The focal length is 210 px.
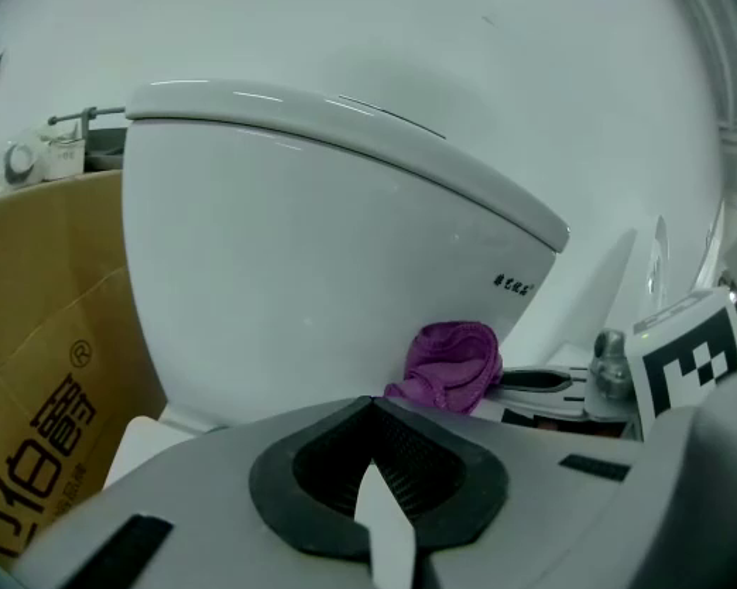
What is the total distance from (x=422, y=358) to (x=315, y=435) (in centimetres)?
10.5

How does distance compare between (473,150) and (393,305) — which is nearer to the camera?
(393,305)

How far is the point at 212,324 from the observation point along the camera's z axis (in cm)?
14.3

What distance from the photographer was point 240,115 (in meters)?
0.079

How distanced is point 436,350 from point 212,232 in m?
0.172

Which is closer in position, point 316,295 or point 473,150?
point 316,295

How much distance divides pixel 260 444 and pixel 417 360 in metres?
0.121

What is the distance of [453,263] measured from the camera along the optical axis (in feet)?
0.446

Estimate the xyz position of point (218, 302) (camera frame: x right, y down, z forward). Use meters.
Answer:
(-0.108, 0.006, 0.134)

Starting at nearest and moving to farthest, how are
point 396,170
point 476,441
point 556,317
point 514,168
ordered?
point 476,441 → point 396,170 → point 514,168 → point 556,317

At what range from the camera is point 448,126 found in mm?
261

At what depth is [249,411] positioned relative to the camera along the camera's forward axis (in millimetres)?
196

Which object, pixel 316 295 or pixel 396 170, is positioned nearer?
pixel 396 170

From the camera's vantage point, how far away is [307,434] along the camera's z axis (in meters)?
0.069

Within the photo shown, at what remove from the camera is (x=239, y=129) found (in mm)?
84

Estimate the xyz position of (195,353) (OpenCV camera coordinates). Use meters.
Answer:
(-0.154, 0.054, 0.156)

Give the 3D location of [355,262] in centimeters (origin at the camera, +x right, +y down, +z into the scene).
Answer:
(-0.8, -2.0, 12.8)

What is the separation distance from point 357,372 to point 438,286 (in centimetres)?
10.0

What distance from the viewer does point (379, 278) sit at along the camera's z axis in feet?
0.447

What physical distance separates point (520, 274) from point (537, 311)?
391 mm

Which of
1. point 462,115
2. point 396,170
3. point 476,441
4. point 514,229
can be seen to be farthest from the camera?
point 462,115

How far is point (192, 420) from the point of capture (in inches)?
7.93

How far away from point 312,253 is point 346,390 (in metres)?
0.134
